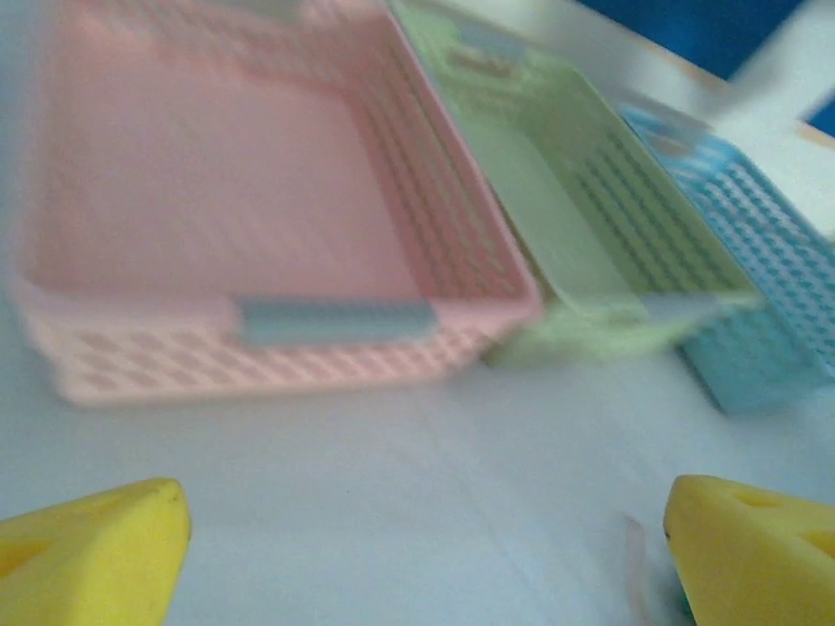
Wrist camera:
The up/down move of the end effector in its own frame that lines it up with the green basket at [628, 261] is 8 cm down.
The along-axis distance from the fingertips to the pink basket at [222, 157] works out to 27 cm.
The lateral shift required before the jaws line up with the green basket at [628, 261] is 18 cm to the right.
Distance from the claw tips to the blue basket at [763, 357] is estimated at 37 cm.
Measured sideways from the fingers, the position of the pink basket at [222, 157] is 13 cm to the left.
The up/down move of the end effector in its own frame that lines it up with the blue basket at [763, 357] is 12 cm down.
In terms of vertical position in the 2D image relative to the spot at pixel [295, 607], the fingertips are further up.
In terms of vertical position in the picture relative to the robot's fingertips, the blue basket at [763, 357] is further up.
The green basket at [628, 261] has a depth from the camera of 45 cm.
